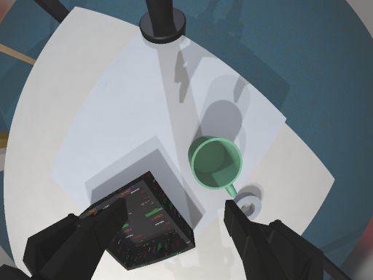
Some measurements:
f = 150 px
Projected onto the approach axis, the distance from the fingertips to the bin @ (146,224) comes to 148 millimetres.
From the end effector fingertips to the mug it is 162 millimetres.
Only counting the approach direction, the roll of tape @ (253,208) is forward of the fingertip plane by 150 millimetres.
